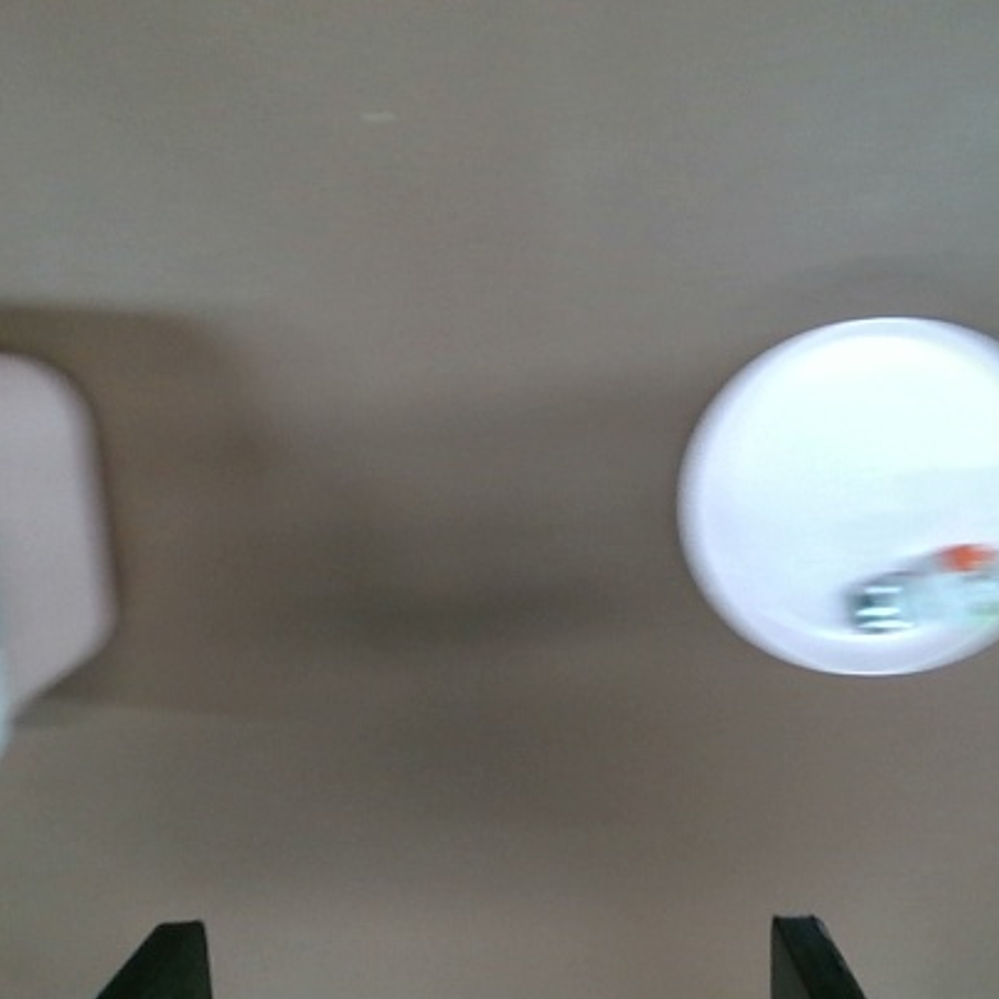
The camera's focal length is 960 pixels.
Q1. to point at the pink plate at (845,463) how must the gripper move in left right and up down
A: left by 164 mm; down by 86 mm
B: right by 164 mm; up by 86 mm
C: left by 164 mm; up by 86 mm
D: right by 164 mm; down by 86 mm
A1. B: right by 164 mm; up by 86 mm

Q2. In the direction the gripper is pointing, how far off is the pink plate at (845,463)?
A: 1122 mm
B: 615 mm
C: 337 mm
A2. C: 337 mm

